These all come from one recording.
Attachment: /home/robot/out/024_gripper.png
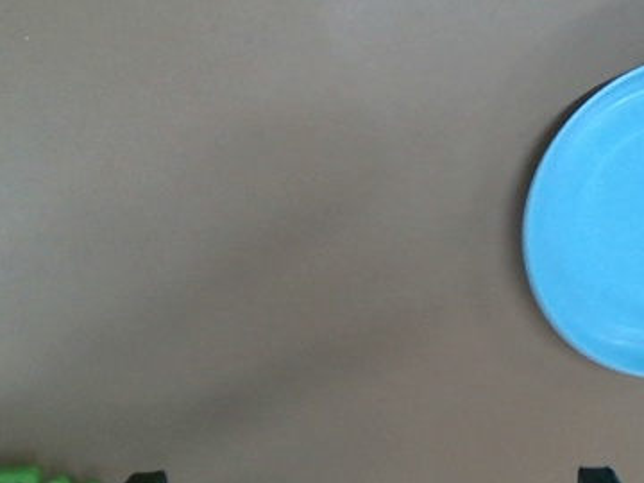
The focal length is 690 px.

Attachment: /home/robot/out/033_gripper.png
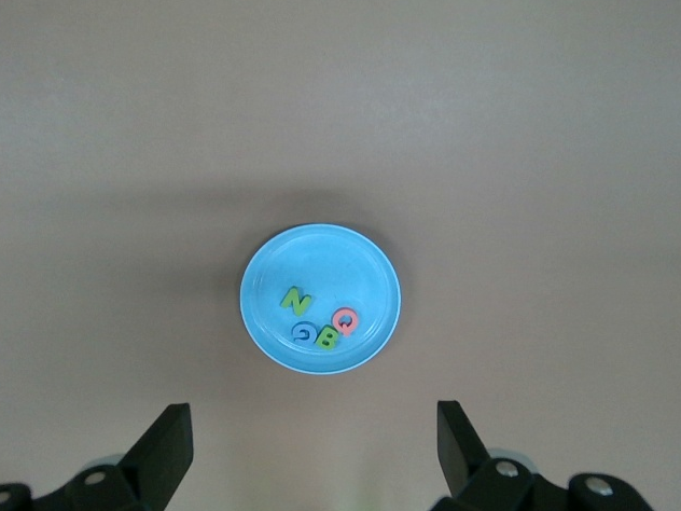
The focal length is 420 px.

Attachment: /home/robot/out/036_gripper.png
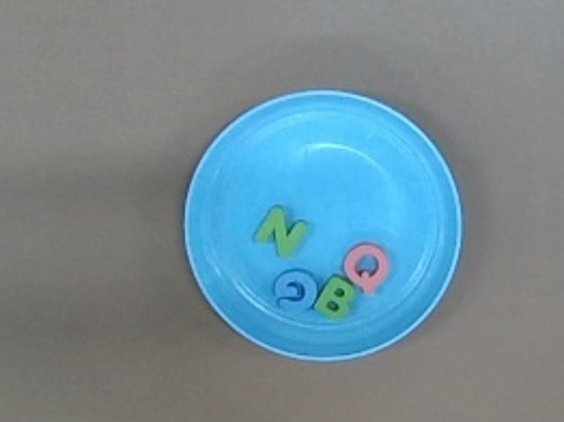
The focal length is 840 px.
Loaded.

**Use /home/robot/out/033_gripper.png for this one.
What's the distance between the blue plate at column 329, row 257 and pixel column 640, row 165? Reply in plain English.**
Between the blue plate at column 329, row 257 and pixel column 640, row 165, the distance is 0.39 metres.

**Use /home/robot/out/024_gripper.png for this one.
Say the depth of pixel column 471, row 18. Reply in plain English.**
Pixel column 471, row 18 sits 0.38 metres from the camera.

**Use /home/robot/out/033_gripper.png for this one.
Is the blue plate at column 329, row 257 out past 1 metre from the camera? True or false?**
false

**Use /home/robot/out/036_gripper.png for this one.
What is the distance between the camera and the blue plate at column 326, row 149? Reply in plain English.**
The blue plate at column 326, row 149 appears at a camera distance of 0.61 metres.

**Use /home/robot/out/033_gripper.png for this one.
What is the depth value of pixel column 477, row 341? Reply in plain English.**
The z-distance from the camera to pixel column 477, row 341 is 0.56 metres.

